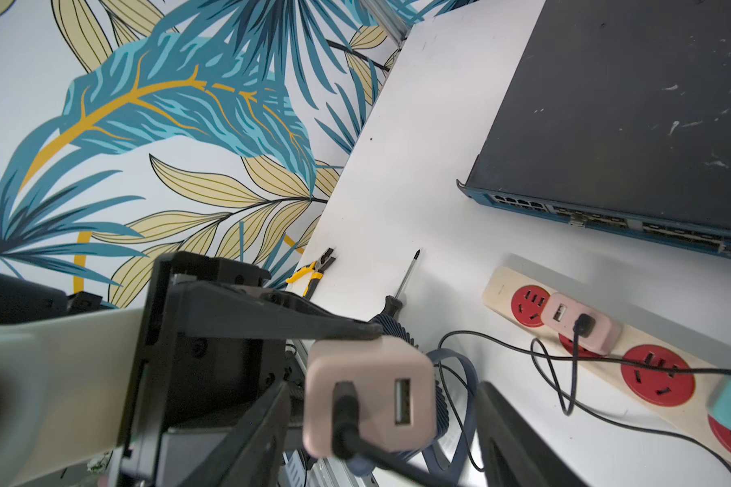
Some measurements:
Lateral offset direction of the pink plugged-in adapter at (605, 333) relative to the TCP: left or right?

right

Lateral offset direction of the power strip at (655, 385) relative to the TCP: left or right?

right

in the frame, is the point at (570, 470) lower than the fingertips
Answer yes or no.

yes

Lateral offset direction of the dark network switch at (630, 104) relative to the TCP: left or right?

right

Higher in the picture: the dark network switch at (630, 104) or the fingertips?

the dark network switch at (630, 104)

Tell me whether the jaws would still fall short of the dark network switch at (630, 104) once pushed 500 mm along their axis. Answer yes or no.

no

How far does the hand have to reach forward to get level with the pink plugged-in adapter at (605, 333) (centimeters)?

~7.6 cm

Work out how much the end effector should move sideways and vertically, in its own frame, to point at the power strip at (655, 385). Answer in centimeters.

right 19.2 cm, down 8.3 cm

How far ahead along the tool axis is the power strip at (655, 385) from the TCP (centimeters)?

~6.8 cm

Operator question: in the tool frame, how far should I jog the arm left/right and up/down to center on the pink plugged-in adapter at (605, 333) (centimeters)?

right 15.0 cm, down 4.6 cm

